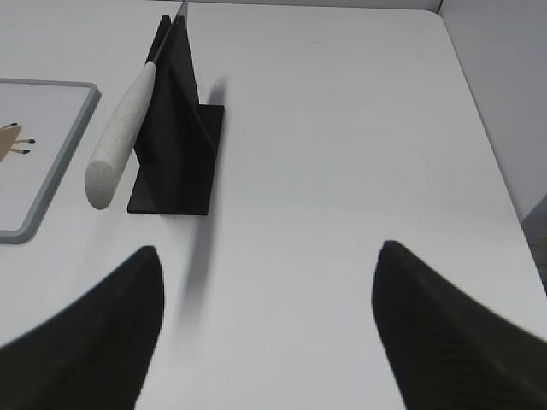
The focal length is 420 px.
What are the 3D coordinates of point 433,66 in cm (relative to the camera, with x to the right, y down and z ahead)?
(21.6, -16.8, 57.4)

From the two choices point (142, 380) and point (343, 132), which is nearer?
point (142, 380)

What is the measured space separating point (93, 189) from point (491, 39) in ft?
1.561

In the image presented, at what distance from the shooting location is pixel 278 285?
380mm

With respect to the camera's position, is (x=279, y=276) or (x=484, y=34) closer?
(x=279, y=276)

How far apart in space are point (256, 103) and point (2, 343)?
355 mm

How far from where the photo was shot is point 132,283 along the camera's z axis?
95 mm

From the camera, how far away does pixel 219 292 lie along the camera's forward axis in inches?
14.76

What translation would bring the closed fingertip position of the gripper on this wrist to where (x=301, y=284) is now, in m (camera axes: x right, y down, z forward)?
(0.025, 0.061, 0.260)

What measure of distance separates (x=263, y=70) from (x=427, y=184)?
0.261 meters

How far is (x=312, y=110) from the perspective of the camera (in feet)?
1.700

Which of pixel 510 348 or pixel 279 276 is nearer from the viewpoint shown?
pixel 510 348

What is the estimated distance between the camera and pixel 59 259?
1.280 ft

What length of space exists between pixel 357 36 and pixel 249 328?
0.449m

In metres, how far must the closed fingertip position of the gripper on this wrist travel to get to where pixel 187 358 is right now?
0.256

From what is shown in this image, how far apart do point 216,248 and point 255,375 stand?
119mm

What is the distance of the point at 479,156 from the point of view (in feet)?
1.570

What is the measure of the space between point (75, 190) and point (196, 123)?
14.3cm

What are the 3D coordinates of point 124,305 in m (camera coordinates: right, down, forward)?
(-0.032, 0.025, 0.091)

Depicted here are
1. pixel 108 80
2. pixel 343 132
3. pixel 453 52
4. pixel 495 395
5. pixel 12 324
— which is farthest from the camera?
pixel 453 52

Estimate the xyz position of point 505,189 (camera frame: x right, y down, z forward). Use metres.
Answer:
(0.247, 0.000, 0.452)

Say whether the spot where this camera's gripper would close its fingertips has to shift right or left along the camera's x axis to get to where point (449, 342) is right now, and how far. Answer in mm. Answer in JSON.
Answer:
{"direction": "right", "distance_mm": 33}

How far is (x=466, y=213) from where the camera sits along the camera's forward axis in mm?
432

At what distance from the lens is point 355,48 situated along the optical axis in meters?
0.595

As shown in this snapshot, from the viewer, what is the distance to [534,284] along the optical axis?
1.272 feet

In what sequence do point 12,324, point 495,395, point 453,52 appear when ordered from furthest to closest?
point 453,52 > point 12,324 > point 495,395

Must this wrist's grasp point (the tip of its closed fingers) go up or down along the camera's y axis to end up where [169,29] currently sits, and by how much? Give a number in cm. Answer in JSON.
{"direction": "up", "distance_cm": 17.6}
